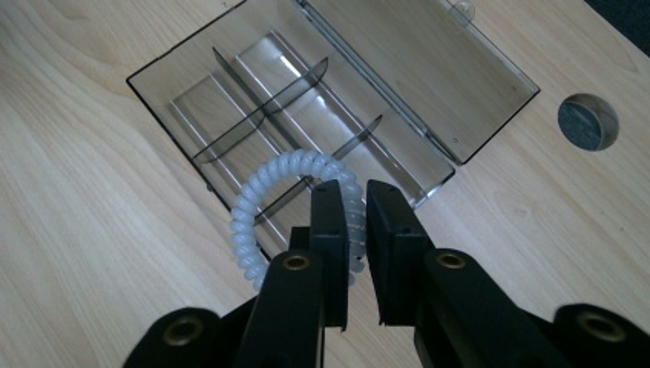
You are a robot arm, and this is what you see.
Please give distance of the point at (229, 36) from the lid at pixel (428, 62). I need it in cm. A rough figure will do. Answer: 16 cm
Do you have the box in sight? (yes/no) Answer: yes
